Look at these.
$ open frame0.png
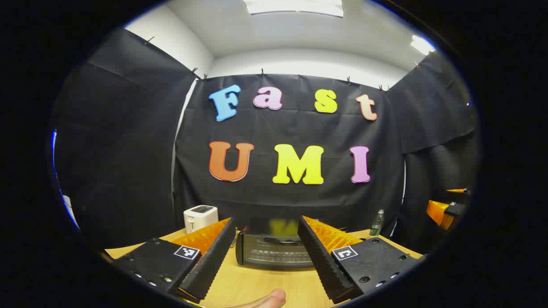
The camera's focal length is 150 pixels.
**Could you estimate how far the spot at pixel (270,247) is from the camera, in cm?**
31.9 centimeters

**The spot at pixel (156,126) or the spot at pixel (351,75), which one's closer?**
The spot at pixel (156,126)

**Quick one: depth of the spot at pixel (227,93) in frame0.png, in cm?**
101.7 centimeters

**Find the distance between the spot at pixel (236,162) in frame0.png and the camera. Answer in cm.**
87.3 centimeters

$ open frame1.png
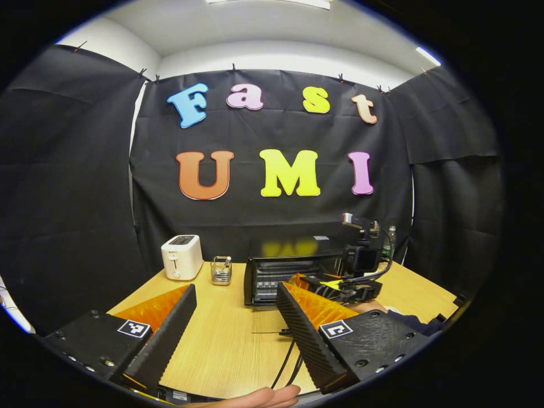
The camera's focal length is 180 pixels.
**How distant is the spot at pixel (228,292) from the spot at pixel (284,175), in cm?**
67.5 centimeters

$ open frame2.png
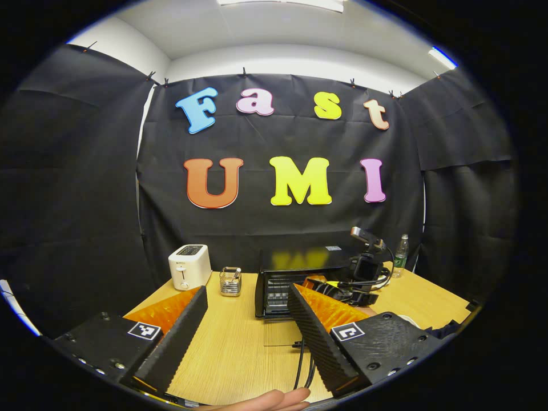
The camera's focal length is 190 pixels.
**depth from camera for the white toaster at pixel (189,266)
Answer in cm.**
52.2 centimeters

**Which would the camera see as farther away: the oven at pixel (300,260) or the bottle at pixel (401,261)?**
The bottle

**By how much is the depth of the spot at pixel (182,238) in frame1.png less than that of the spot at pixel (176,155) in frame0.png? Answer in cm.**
16.7 centimeters

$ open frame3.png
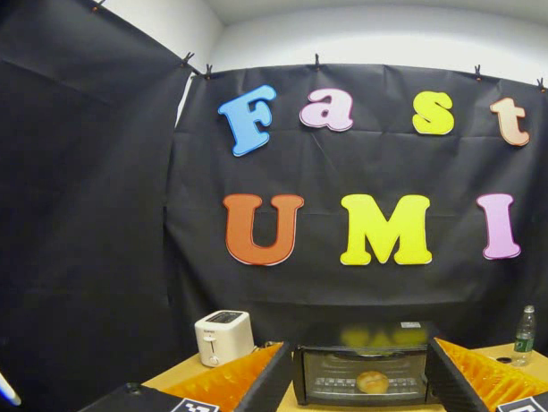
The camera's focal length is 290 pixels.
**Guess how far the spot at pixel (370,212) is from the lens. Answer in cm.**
97.4 centimeters

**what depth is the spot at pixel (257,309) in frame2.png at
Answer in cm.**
41.2 centimeters

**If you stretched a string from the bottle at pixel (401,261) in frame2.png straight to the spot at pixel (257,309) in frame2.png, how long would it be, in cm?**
59.0 centimeters

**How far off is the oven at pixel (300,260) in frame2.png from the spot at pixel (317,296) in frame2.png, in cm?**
38.0 centimeters

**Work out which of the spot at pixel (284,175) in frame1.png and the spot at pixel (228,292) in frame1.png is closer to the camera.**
The spot at pixel (228,292) in frame1.png

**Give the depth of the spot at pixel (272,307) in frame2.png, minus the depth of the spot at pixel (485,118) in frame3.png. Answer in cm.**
-46.9 centimeters

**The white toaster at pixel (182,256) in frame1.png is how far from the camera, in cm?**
53.8 centimeters

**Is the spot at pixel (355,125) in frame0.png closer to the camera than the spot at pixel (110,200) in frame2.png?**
Nope

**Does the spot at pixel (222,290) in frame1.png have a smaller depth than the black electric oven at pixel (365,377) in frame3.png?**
Nope

